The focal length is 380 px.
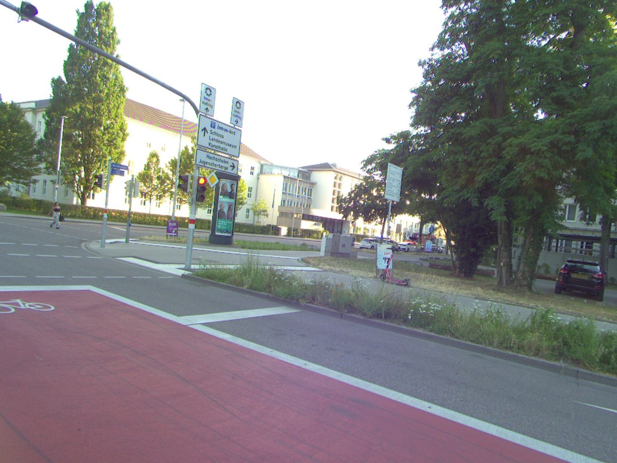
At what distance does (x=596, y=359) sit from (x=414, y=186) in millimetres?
14019

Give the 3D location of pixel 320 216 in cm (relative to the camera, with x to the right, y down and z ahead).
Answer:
(207, -248, 6598)

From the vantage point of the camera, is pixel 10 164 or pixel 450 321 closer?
pixel 450 321

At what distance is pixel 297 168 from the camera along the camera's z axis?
259 feet

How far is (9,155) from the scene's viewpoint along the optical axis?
37.8 metres

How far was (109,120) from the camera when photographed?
1548 inches

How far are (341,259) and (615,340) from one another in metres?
16.5

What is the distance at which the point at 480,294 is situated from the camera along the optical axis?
11704 mm

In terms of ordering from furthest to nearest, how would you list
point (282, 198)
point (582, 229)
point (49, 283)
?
point (282, 198)
point (582, 229)
point (49, 283)

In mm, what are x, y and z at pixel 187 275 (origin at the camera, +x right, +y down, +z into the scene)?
(-3455, 1224, 11116)

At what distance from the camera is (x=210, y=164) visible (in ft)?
42.3

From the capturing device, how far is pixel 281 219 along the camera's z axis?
2668 inches

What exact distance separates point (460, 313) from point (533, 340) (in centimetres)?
159

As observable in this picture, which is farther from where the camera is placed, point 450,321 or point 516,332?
point 450,321

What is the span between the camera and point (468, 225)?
19.0m

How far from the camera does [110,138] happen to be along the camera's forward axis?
39.6 meters

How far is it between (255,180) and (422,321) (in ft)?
235

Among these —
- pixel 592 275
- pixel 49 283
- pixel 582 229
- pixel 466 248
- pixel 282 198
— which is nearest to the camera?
pixel 49 283

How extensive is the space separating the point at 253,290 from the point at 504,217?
8.96 meters

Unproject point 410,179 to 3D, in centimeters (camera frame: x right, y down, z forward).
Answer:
(498, -243, 1846)

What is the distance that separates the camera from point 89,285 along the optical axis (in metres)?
8.26

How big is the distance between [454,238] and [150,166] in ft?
126

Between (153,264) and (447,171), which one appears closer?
(153,264)
